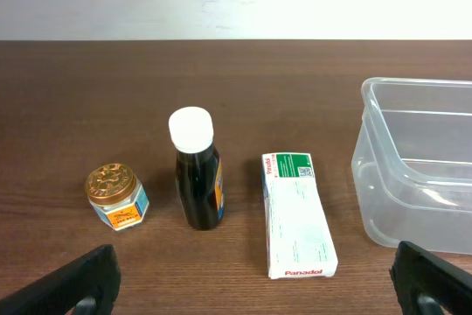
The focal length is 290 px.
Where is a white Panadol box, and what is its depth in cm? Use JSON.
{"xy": [301, 250], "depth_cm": 22.0}
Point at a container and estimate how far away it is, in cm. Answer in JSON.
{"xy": [445, 162], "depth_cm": 32.6}
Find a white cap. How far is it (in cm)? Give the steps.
Location: (190, 125)
Edges: (170, 134), (211, 126)
Apparent size = √((211 - 170)² + (134 - 126)²) = 42 px
Real size ≈ 2.8 cm
Depth = focal length · real size / apparent size = 290 · 2.8 / 42 = 19.3 cm
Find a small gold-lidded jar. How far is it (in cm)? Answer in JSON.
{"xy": [114, 191], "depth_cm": 22.9}
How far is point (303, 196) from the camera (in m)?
0.255
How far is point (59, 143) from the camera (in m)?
0.347
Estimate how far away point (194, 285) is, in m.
0.226
